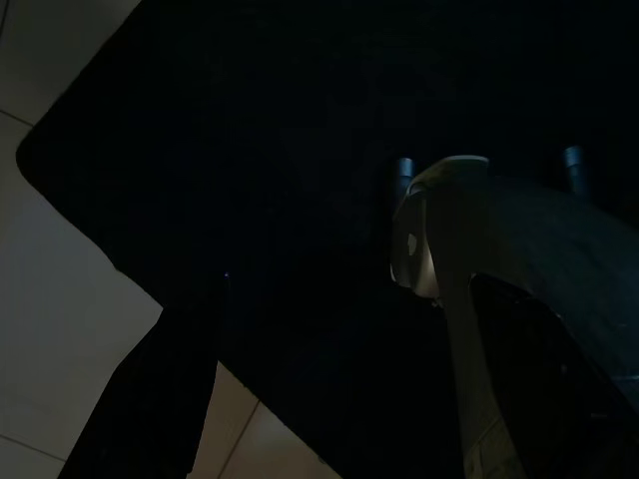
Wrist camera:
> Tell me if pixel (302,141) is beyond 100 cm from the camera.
No.
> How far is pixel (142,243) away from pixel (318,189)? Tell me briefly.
Somewhere around 29.2 cm.
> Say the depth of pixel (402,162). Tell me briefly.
About 61.0 cm.
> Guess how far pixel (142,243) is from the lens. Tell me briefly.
The camera is 64.5 cm from pixel (142,243).
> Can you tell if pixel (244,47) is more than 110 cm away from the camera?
No.
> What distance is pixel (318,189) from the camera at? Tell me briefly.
Depth: 62.5 cm.
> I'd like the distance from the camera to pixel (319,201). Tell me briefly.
It's 62.9 cm away.
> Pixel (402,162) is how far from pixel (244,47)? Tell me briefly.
It comes to 27.9 cm.
